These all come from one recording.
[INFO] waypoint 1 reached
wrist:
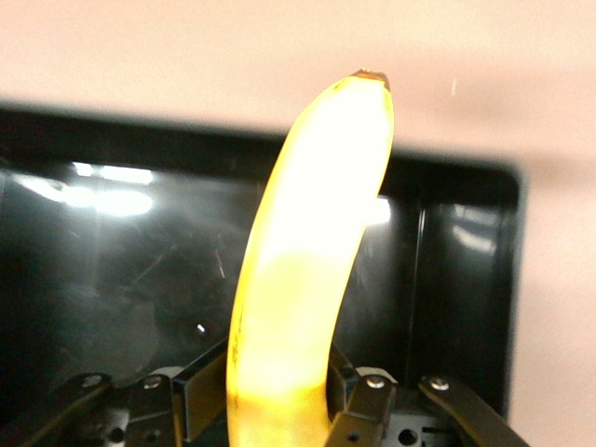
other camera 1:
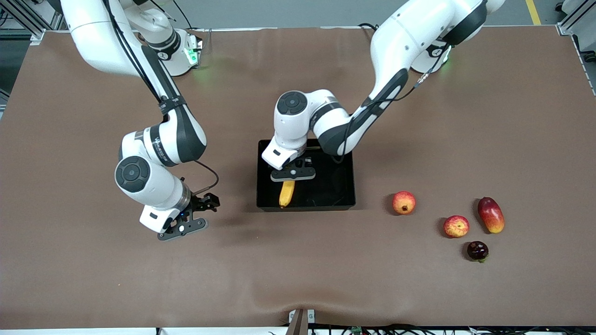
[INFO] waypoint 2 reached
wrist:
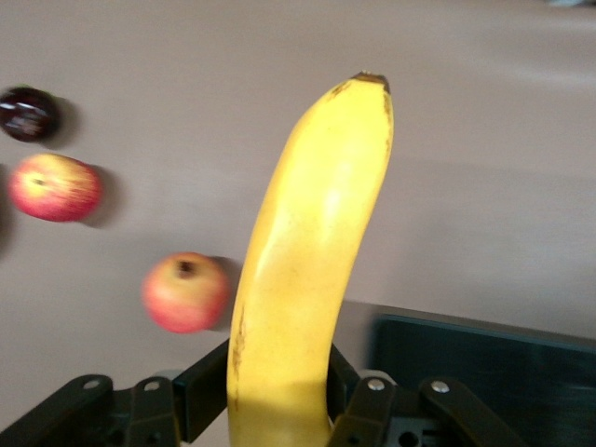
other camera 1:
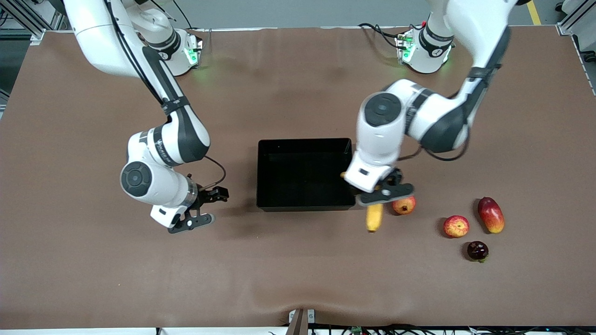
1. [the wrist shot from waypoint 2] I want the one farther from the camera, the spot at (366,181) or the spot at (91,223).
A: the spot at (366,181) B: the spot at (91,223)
B
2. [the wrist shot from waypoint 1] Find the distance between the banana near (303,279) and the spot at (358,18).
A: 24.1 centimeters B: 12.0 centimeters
A
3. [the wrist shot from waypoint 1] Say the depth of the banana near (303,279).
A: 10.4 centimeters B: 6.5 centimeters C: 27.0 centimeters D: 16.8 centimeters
A
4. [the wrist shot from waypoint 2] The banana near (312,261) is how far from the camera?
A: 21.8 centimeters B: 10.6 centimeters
B
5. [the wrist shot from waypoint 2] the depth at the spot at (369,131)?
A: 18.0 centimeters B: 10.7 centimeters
B
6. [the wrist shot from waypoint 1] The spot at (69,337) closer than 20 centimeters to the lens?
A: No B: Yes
A
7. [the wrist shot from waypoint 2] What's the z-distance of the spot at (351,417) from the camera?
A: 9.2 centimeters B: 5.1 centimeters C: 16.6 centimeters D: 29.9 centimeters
A
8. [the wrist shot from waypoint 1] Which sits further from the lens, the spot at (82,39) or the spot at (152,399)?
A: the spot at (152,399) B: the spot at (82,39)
B
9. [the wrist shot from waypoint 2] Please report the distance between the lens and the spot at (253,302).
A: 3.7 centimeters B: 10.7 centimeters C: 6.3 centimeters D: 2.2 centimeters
B
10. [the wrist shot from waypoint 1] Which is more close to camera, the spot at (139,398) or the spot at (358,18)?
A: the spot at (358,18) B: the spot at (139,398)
B
